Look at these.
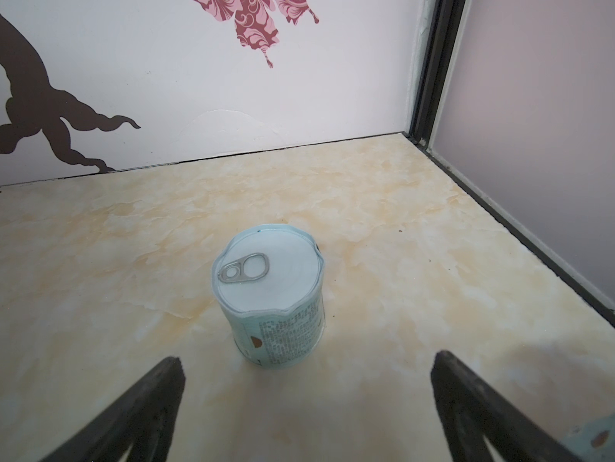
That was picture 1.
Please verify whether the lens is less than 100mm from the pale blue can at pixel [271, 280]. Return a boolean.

False

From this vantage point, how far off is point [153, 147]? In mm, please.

About 435mm.

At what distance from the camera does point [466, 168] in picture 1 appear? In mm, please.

About 412mm.

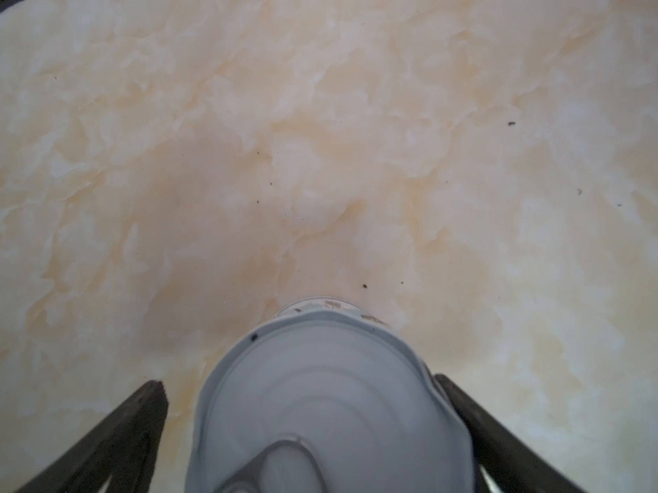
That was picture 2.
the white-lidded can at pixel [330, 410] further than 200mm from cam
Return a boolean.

False

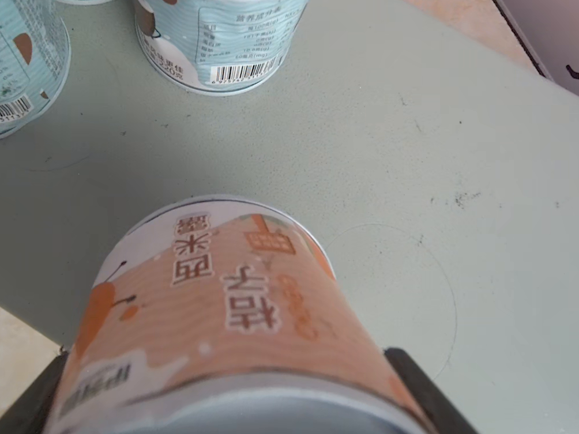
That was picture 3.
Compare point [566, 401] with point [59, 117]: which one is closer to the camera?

Point [59, 117].

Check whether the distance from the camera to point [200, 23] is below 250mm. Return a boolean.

True

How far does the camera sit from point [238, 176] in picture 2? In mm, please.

About 145mm.

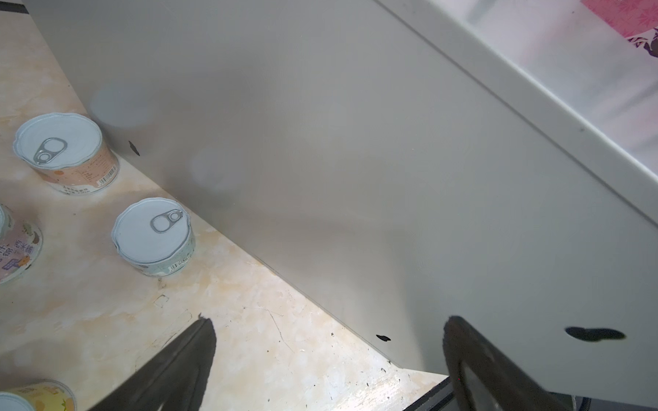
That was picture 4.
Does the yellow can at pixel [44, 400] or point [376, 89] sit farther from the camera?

The yellow can at pixel [44, 400].

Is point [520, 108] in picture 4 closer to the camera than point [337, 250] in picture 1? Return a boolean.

True

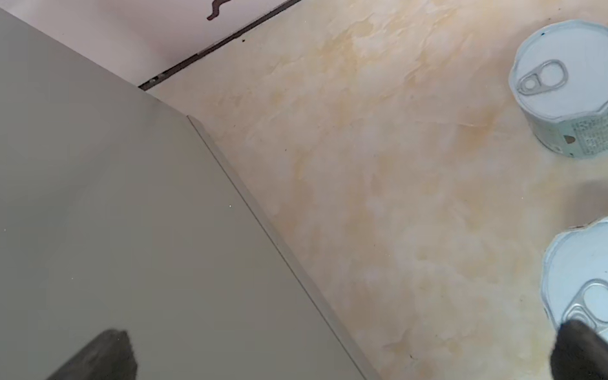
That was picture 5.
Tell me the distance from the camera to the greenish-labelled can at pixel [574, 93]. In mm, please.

About 264mm.

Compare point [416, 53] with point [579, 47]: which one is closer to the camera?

Point [579, 47].

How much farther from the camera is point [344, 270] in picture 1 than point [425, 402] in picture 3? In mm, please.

157mm.

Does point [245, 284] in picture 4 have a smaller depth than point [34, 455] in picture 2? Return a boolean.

False

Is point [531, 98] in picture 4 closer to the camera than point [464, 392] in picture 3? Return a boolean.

True

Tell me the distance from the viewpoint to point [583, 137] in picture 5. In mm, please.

About 278mm.

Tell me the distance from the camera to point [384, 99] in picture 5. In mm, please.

About 439mm.

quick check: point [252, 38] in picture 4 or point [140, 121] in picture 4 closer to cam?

Point [252, 38] in picture 4.

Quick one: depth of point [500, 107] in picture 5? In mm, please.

About 357mm.

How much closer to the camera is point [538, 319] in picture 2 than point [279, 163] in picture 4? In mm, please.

31mm.

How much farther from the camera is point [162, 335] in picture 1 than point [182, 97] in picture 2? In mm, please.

57mm.

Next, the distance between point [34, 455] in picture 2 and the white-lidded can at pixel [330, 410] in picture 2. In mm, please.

About 171mm.

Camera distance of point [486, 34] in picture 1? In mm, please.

About 334mm.

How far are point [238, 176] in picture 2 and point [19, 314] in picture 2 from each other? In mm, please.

About 143mm.

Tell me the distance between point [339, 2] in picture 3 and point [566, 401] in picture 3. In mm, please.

About 185mm.

